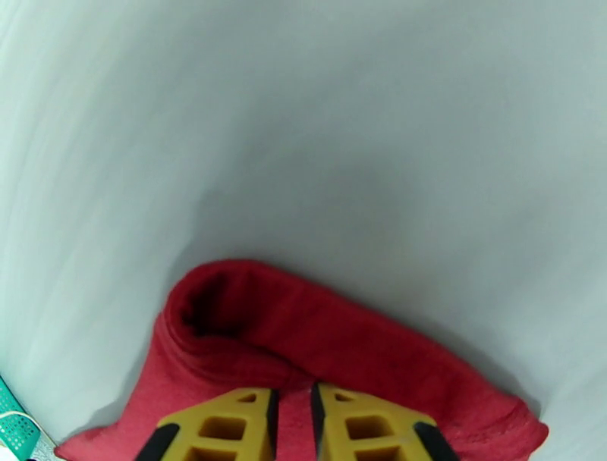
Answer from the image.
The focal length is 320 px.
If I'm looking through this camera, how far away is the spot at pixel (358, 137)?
It's roughly 65 mm from the lens.
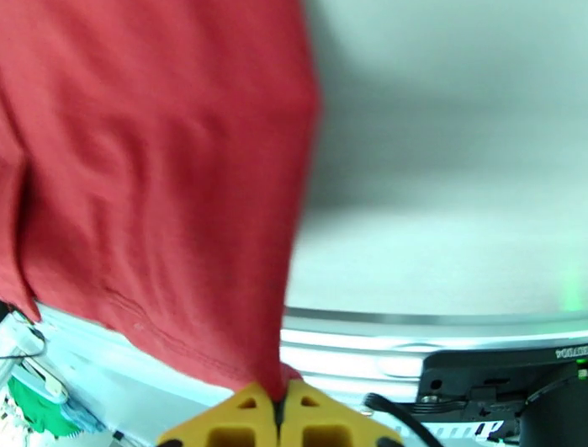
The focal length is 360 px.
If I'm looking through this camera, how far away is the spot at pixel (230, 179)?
It's roughly 111 mm from the lens.
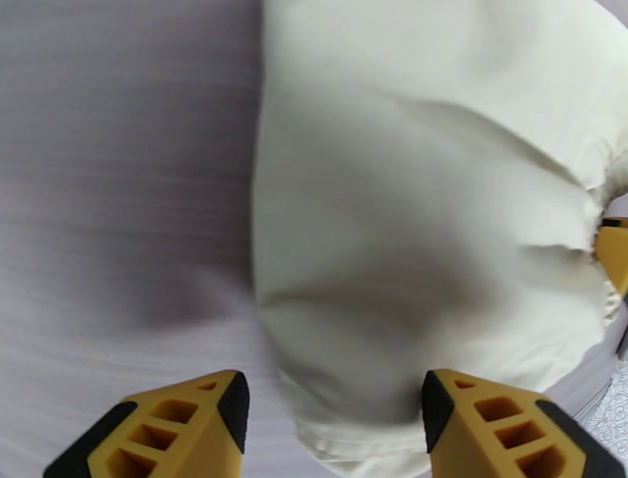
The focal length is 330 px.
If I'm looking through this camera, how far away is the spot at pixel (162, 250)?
It's roughly 100 mm from the lens.
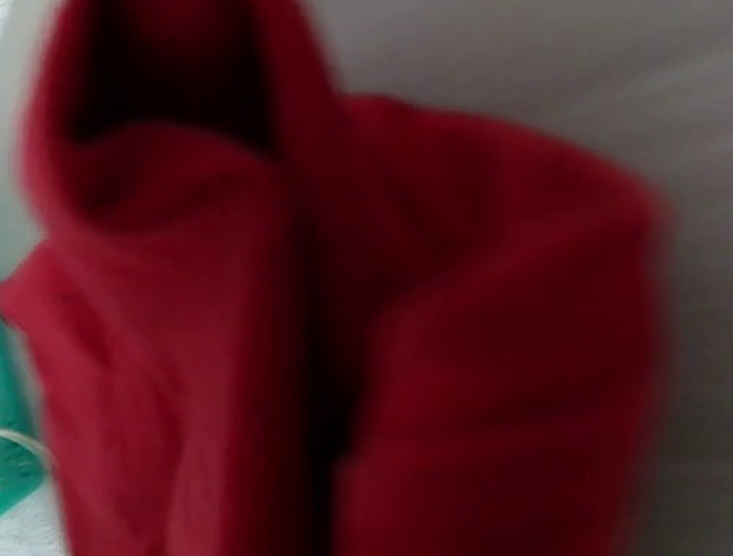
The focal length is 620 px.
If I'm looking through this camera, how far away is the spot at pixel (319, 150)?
It's roughly 79 mm from the lens.
